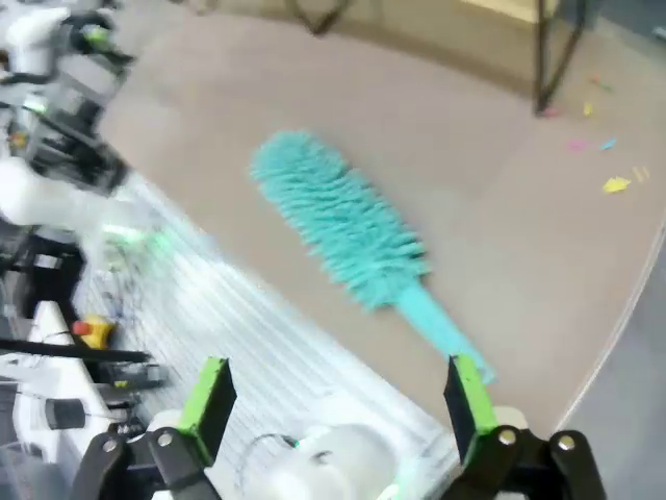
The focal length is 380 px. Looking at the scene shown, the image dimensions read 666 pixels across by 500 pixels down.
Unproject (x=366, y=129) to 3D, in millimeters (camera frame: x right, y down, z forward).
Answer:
(49, -179, 512)

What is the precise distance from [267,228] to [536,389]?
16.45 inches

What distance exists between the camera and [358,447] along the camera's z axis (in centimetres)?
47.8

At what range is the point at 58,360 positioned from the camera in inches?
31.41

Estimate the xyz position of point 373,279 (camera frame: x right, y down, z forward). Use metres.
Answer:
(0.048, 0.027, 0.444)

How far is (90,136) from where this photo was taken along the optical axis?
196.2 cm

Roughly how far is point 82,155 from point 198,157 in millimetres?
1979

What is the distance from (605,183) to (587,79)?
0.157 metres

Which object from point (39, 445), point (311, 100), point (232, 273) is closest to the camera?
point (311, 100)

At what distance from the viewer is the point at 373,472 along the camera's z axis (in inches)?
17.55

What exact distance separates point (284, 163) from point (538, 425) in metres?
0.464

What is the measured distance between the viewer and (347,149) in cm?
51.9

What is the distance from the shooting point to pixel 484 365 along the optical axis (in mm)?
390

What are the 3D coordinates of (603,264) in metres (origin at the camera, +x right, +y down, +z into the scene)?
(0.308, 0.009, 0.352)

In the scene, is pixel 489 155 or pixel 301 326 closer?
pixel 489 155

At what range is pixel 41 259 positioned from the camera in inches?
68.14

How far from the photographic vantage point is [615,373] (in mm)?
953

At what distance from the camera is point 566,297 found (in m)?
0.365

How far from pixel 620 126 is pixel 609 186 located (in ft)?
0.302

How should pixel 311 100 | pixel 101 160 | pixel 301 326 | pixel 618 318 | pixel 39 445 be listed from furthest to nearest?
pixel 101 160, pixel 39 445, pixel 301 326, pixel 311 100, pixel 618 318

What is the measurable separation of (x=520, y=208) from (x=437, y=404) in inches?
9.81

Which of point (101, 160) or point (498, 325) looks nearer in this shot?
point (498, 325)

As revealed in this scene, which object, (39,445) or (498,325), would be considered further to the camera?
(39,445)
